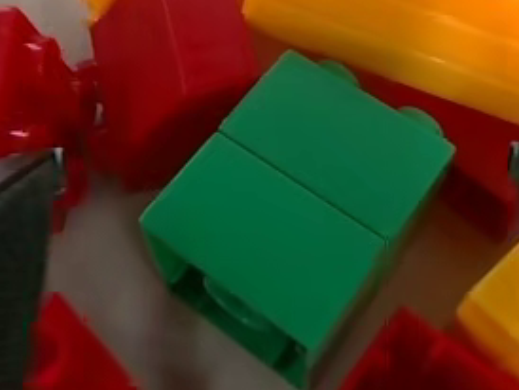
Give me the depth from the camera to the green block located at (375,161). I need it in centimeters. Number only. 10.7
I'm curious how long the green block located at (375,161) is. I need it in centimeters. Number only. 3.0
